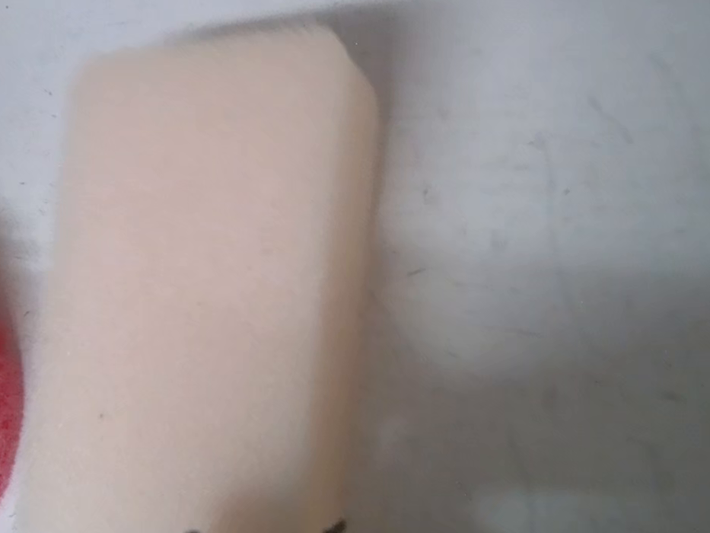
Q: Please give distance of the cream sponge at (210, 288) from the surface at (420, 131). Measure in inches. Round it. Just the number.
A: 2
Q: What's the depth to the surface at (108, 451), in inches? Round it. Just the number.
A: 4
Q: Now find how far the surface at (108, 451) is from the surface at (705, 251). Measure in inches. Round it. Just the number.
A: 5
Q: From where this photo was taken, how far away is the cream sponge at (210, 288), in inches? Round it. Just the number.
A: 4
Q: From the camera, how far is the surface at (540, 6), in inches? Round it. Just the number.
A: 5
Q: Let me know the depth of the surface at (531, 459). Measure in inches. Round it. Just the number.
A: 4
